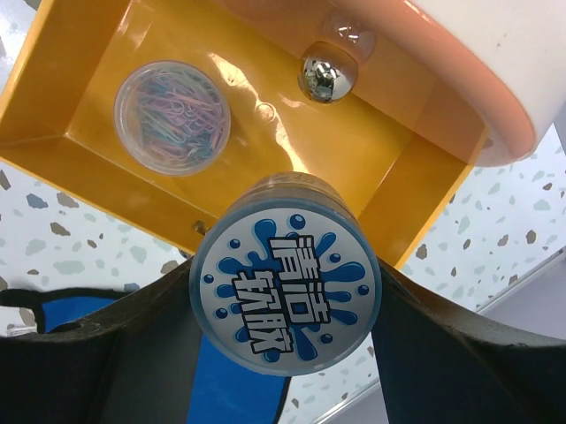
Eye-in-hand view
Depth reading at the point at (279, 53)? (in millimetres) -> 237mm
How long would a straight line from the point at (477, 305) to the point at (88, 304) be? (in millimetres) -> 465mm
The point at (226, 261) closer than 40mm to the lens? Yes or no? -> no
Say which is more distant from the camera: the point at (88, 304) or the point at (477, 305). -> the point at (477, 305)
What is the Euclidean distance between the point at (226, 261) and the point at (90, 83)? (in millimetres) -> 181mm
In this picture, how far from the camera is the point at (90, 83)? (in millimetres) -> 218mm
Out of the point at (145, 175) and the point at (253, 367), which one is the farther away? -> the point at (145, 175)
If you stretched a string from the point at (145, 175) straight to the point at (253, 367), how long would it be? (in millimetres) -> 170mm
